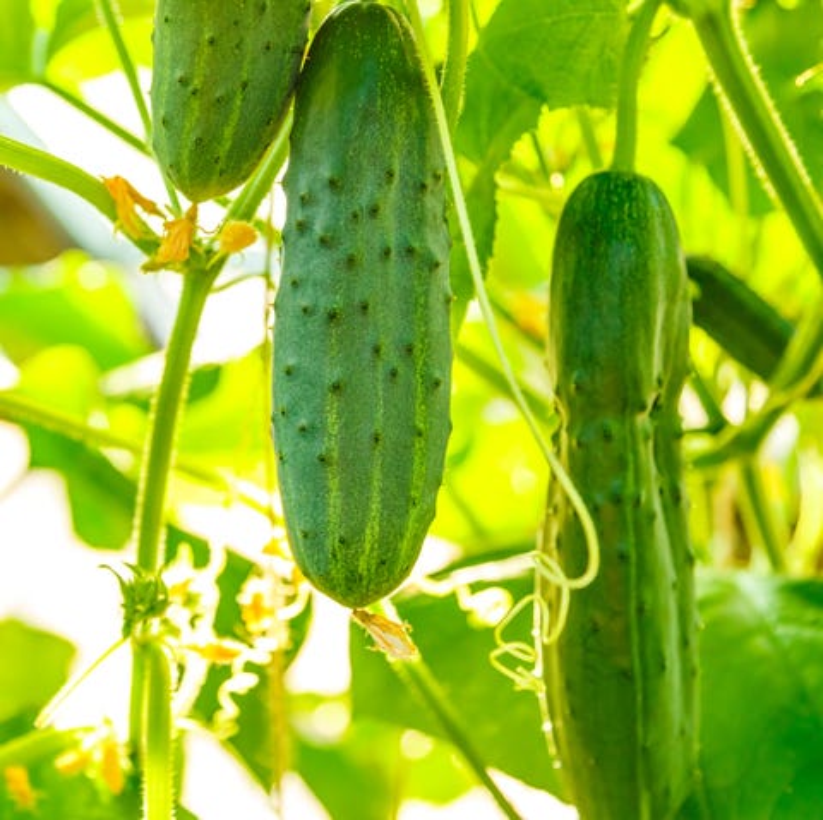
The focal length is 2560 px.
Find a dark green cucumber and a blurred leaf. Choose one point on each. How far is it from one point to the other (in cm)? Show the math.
Dark green cucumber: at (738, 318), depth ~ 63.1 cm
Blurred leaf: at (460, 681), depth ~ 68.5 cm
Offset in the image plane ~ 11.7 cm
Depth offset = 68.5 - 63.1 = 5.4 cm
Total distance = sqrt(offset in the image plane**2 + depth offset**2) = sqrt(11.7**2 + 5.4**2) = 12.9 cm
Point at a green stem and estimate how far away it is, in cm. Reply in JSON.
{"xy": [165, 455], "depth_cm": 57.0}
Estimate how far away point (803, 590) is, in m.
0.641
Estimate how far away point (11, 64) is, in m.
0.696
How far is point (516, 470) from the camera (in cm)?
82.3
